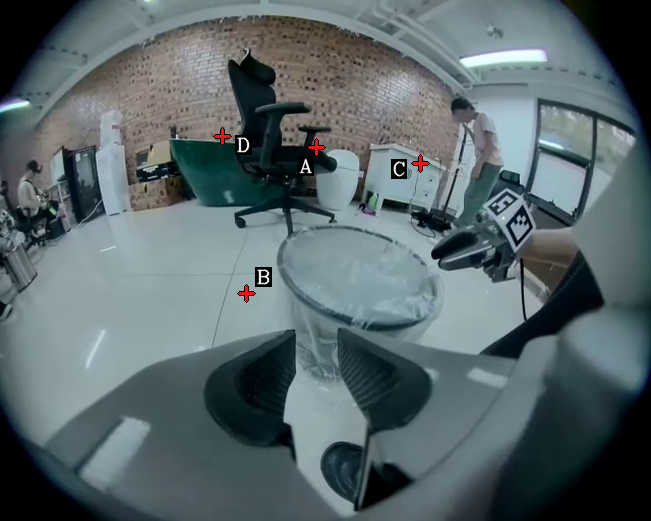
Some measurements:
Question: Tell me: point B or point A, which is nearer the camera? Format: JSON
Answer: {"answer": "point B"}

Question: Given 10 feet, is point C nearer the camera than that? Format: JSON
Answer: {"answer": true}

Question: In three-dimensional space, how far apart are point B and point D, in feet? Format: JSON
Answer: {"answer_ft": 6.4}

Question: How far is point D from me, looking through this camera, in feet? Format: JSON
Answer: {"answer_ft": 4.3}

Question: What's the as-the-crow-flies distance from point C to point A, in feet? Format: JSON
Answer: {"answer_ft": 4.3}

